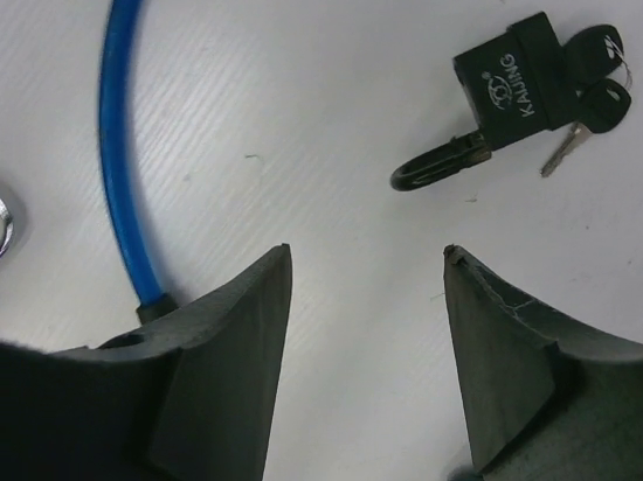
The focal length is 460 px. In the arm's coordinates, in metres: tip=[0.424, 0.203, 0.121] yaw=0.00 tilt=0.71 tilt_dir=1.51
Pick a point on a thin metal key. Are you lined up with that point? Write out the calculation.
Thin metal key: pixel (580, 133)
Spot straight below the gripper: (359, 196)
Gap right in the picture ≈ 0.124 m
Gap up in the picture ≈ 0.035 m
Picture right, in the arm's axes = (cos(yaw), sin(yaw)) = (cos(0.00), sin(0.00)) = (1.000, 0.000)
Picture up, in the arm's axes = (-sin(yaw), cos(yaw)) = (0.000, 1.000)
Move = gap right × picture right + gap up × picture up = 0.124 × (1.000, 0.000) + 0.035 × (0.000, 1.000) = (0.124, 0.035) m
Target = tip + move = (0.424, 0.203) + (0.124, 0.035) = (0.548, 0.238) m
Distance to move = √(0.124² + 0.035²) = 0.129 m
Lined up (within 0.02 m)? 0.129 ≥ 0.02, so no
